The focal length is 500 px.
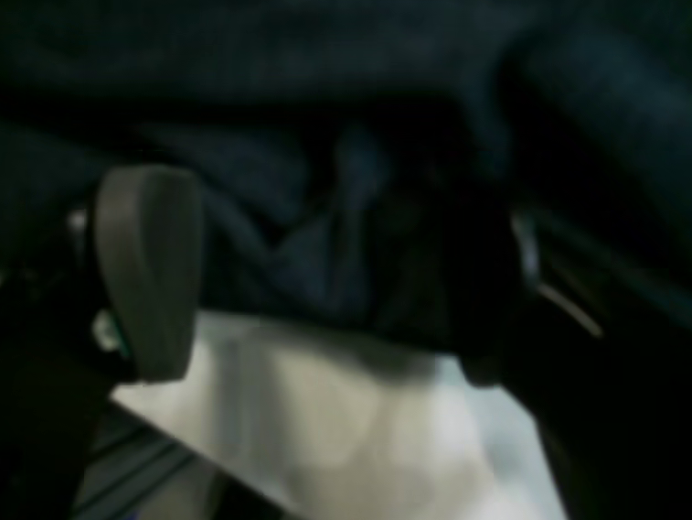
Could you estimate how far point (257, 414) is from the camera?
5.30 inches

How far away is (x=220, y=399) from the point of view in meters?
0.137

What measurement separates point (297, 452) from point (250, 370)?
0.025 m

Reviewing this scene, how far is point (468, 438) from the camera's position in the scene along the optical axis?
126 millimetres

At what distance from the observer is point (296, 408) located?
13.3 cm

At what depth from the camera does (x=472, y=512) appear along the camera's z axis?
12.5 centimetres

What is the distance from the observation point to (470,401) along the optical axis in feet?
0.416

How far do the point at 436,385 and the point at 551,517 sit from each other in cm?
4.0

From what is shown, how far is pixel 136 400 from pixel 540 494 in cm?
10.9

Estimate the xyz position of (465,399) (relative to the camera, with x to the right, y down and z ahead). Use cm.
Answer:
(2.9, 3.5, 12.7)

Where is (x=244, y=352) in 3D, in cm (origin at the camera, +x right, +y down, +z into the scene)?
(-2.8, 2.5, 13.5)

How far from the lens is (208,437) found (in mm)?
137

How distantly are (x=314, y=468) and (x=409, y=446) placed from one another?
1.00 inches

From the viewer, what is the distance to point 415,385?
5.06 inches

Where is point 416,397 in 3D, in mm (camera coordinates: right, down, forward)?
(17, 35, 128)

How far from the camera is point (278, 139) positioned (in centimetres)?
12.0
